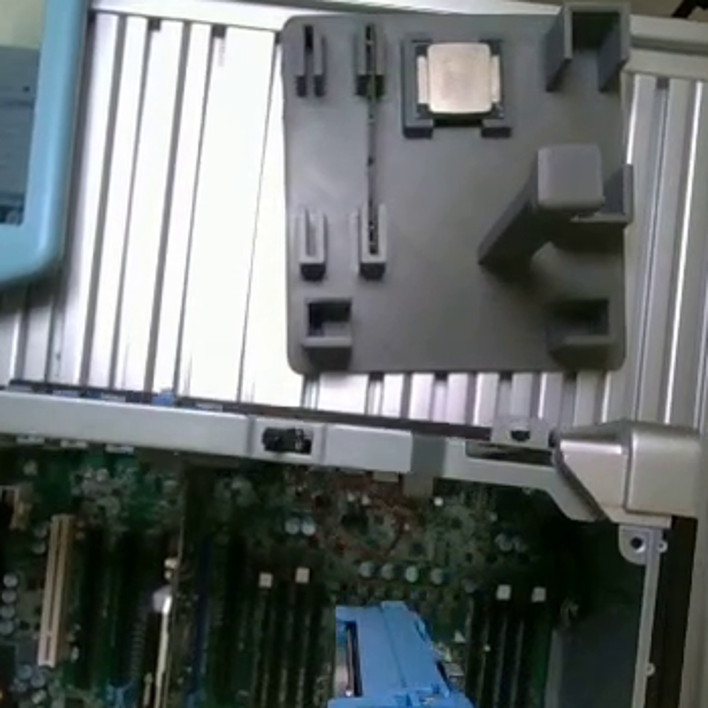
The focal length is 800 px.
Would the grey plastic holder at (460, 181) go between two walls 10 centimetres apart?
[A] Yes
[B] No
[B] No

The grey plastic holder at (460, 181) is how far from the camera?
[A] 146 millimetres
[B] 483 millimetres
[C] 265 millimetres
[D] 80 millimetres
[B] 483 millimetres

